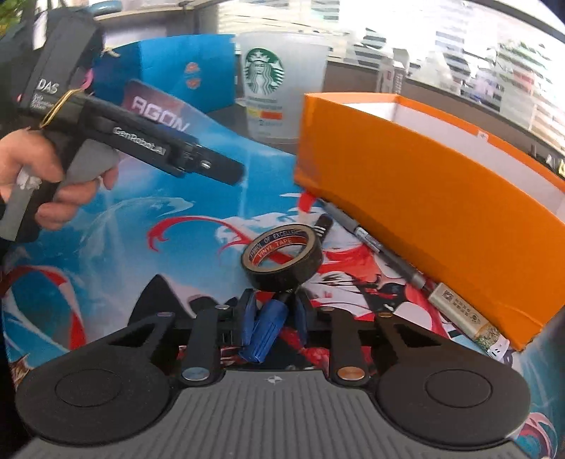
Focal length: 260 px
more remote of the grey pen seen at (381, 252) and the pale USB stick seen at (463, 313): The grey pen
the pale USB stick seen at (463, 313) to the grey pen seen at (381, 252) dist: 3.3 inches
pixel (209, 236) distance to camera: 8.7 inches
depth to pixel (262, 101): 13.9 inches
